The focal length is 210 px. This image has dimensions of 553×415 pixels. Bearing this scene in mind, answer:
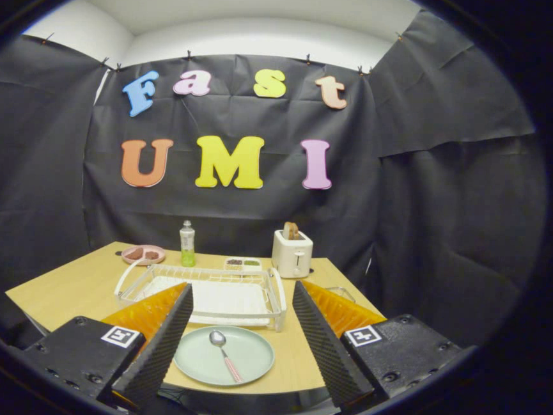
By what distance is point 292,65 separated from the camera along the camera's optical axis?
3.278 ft

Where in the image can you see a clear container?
(341,293)

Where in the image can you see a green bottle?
(187, 245)

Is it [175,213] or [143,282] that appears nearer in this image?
[143,282]

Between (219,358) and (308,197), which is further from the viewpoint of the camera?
(308,197)

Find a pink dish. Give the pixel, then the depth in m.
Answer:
(143, 254), 0.737 m

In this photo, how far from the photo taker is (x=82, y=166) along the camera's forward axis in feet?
2.42

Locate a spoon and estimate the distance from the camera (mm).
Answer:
(224,352), 296 mm

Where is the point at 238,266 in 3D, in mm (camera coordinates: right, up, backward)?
(-148, -276, -790)

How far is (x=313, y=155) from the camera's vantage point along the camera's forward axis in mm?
1080

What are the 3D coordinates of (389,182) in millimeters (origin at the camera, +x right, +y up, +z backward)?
(655, 159, -1050)

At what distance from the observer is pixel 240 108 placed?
0.98 m

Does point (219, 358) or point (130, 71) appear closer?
point (219, 358)

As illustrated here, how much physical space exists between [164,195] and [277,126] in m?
0.73

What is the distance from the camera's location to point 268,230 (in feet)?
3.47

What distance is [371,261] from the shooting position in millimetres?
1147

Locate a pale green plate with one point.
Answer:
[249, 363]

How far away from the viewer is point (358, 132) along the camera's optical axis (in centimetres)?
111.0

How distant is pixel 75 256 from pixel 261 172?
3.876 feet

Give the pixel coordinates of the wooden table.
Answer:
(79, 289)

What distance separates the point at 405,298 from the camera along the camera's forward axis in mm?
746

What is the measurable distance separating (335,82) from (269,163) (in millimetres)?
794

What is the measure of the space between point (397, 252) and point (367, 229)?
0.28m
